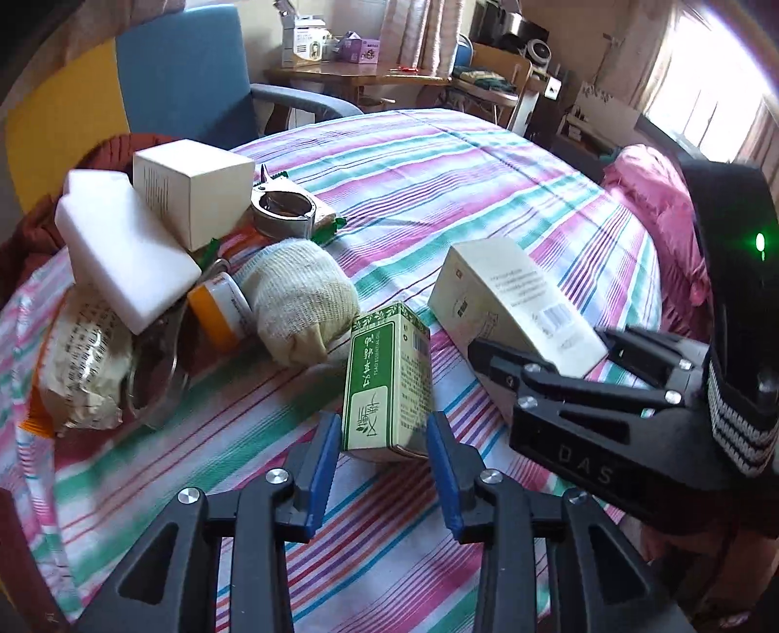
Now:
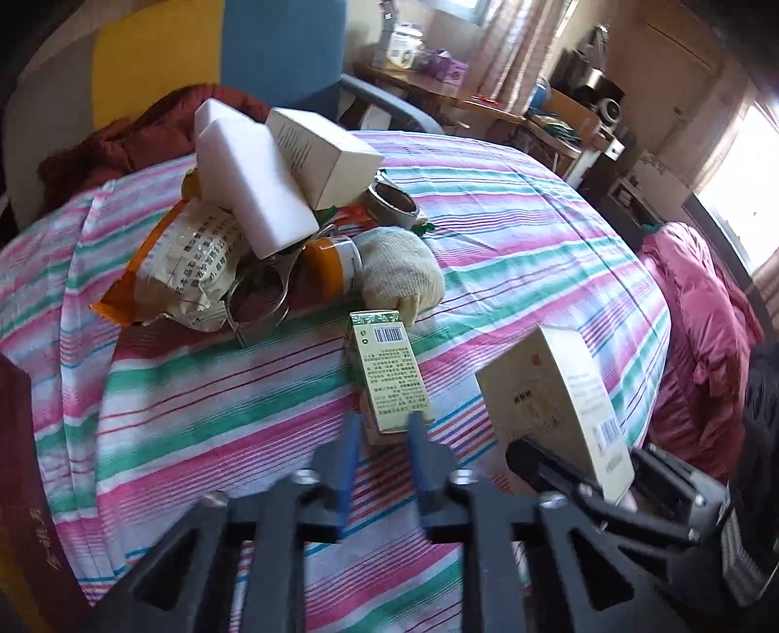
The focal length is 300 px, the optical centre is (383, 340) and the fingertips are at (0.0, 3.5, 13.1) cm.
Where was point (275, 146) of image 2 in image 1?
[137, 197]
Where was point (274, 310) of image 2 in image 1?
[168, 385]
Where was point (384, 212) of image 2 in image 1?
[274, 225]
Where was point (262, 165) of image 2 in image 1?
[119, 227]
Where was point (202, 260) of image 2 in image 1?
[79, 358]
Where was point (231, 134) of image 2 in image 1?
[78, 207]
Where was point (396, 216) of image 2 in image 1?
[288, 226]
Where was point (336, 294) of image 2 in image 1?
[229, 346]
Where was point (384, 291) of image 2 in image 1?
[275, 330]
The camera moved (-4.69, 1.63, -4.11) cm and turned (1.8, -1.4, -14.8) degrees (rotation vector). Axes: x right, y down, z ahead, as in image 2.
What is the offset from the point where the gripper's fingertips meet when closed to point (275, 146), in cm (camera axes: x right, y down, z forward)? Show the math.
In image 1: (137, 197)
Lens distortion: too large to triangulate
Depth: about 16.9 cm
Right of the camera: about -7.6 cm
Down from the camera: about -13.6 cm
Offset = (right, down, depth) - fingertips = (-7.6, -13.6, 16.9) - (0.0, 3.5, 13.1) = (-7.6, -17.1, 3.8) cm
Would the fingertips close on that exact spot? no
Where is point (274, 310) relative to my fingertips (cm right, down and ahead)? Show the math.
In image 1: (168, 385)
Lens distortion: too large to triangulate
Depth: about 16.7 cm
Right of the camera: about -6.4 cm
Down from the camera: about -1.7 cm
Offset = (right, down, depth) - fingertips = (-6.4, -1.7, 16.7) - (0.0, 3.5, 13.1) = (-6.4, -5.2, 3.6) cm
Would the fingertips close on that exact spot? no
